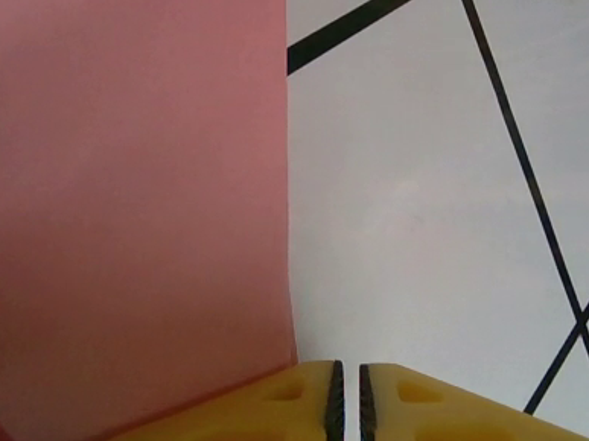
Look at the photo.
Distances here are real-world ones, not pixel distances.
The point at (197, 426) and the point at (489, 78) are 98 mm apart.
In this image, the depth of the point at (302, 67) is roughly 99 mm.
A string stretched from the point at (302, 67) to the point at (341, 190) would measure 22 mm.
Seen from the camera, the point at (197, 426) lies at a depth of 74 mm.
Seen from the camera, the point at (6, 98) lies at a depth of 70 mm.
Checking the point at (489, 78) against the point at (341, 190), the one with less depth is the point at (341, 190).
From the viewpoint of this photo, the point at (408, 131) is 115 mm away.
